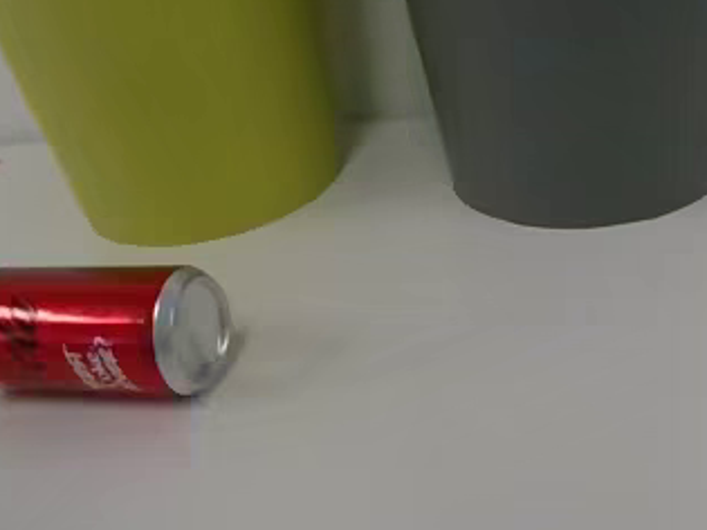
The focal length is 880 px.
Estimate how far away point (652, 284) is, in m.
0.393
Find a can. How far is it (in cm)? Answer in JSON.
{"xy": [41, 329], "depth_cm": 34.1}
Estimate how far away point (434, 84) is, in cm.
44.9
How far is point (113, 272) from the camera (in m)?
0.348
